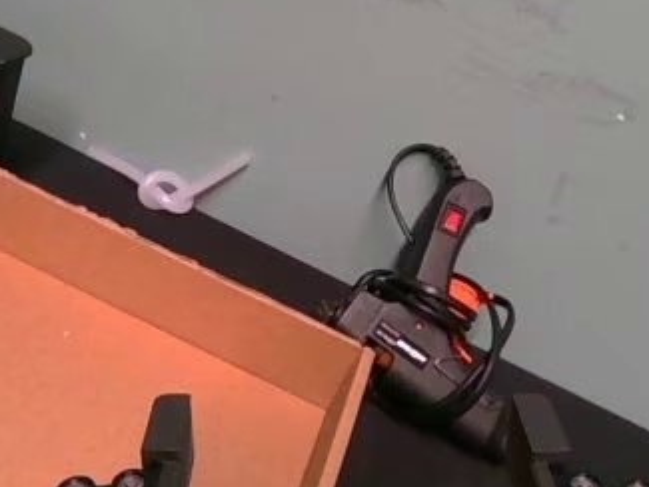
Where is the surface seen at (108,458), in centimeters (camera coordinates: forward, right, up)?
(29.5, -7.9, -7.9)

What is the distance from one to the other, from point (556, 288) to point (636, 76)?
0.382ft

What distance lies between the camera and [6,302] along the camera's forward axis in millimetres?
341

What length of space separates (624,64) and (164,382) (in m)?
0.249

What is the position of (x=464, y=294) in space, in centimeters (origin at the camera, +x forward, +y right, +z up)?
(37.8, 6.6, -2.4)

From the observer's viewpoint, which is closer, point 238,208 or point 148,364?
point 148,364

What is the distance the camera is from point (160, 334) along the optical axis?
360 mm

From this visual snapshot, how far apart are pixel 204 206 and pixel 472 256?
153mm

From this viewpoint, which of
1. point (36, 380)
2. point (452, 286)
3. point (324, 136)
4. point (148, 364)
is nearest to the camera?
point (36, 380)

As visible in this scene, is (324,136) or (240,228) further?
(240,228)

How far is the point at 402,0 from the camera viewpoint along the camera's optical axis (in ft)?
1.218

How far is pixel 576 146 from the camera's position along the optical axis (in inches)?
14.85

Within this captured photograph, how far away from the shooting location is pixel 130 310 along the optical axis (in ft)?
1.186

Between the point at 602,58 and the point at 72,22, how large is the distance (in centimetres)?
28.0

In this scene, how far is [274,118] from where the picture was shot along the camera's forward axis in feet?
1.365

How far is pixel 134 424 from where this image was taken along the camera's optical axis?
31.3 cm

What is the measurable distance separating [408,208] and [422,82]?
0.222 feet

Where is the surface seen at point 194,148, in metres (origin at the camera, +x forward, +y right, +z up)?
(0.437, -0.073, 0.053)

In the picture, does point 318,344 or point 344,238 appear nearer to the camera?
point 318,344

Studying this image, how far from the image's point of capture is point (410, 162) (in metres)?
0.404

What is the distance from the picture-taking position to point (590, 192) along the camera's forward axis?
1.262ft

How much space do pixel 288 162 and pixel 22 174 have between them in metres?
0.144

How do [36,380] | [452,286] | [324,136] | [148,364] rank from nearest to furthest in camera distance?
[36,380] → [148,364] → [452,286] → [324,136]
